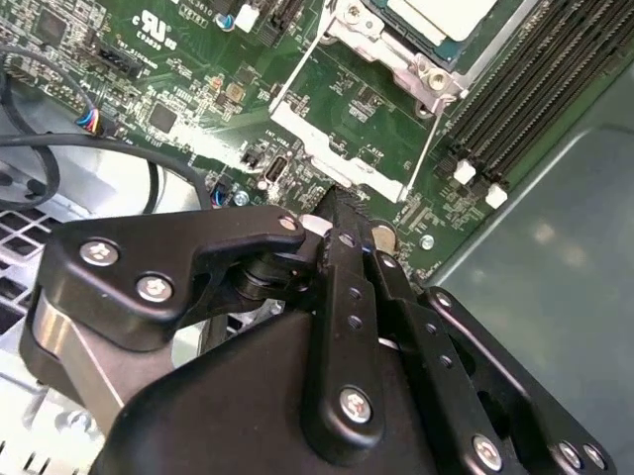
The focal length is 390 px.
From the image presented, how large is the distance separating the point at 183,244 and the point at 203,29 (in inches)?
5.12

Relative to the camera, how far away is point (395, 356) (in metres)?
0.093

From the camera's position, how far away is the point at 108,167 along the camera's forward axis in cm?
21.3

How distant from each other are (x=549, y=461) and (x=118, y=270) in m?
0.094

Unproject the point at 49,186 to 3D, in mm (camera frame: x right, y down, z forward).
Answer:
(-130, -23, 189)

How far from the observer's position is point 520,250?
197mm

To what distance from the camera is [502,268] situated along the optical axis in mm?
204

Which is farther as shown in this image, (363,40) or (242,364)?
(363,40)

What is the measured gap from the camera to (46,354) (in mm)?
77

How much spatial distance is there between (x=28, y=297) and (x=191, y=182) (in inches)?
3.41

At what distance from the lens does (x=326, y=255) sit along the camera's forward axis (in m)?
0.114

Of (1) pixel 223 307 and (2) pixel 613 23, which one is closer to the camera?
(1) pixel 223 307

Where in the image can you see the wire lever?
(301, 68)

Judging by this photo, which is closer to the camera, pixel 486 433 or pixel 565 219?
pixel 486 433

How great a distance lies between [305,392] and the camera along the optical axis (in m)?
0.070

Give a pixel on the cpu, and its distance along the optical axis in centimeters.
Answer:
(446,15), 16.2 centimeters

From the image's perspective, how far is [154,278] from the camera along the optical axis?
7.3 centimetres

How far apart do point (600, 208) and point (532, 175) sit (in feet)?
0.134

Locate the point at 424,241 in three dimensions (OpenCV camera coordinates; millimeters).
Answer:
(59, 4, 213)
